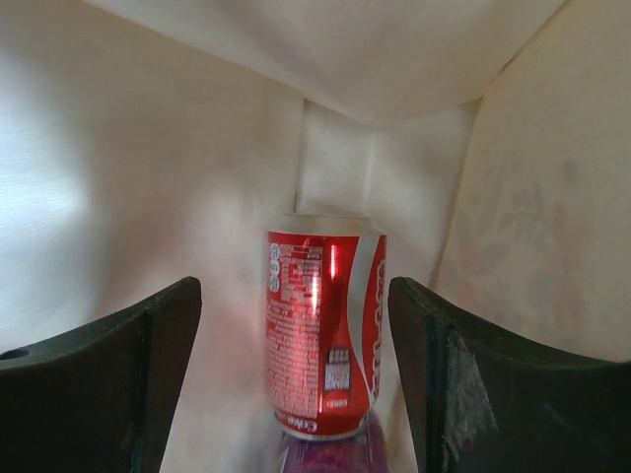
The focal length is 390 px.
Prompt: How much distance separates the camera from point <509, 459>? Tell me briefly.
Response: Point <509, 459> sits about 0.069 m away.

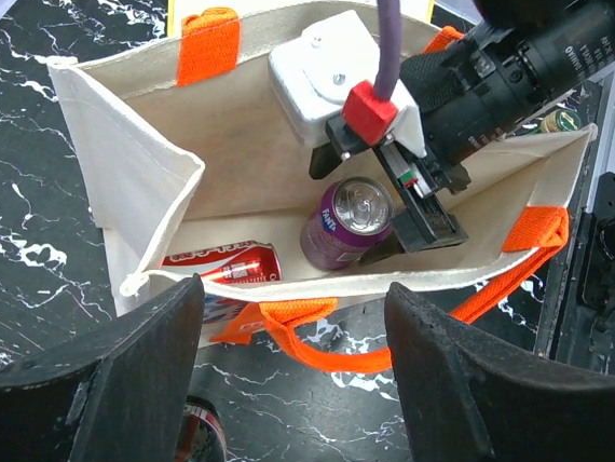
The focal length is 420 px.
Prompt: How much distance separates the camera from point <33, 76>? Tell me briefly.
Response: Point <33, 76> sits about 0.449 m away.

